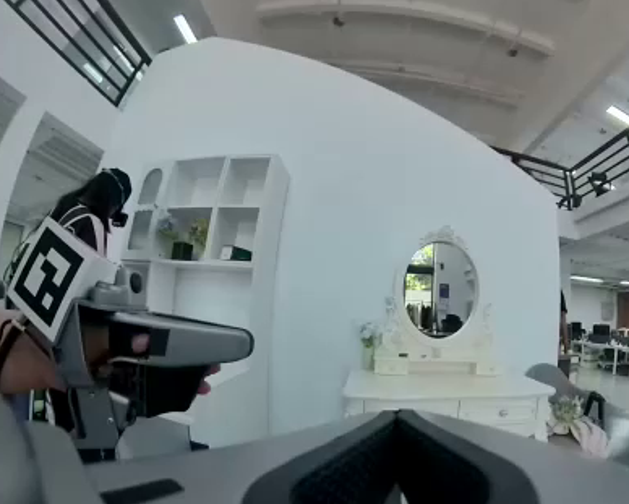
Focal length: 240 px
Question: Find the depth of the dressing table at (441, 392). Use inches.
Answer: Around 32.2 in

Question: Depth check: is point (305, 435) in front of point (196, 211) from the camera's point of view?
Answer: Yes

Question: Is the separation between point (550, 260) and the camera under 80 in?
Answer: Yes

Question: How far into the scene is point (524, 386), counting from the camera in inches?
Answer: Around 30.1 in

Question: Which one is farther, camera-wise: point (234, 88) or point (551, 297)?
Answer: Point (234, 88)

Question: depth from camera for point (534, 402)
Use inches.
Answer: Around 25.9 in

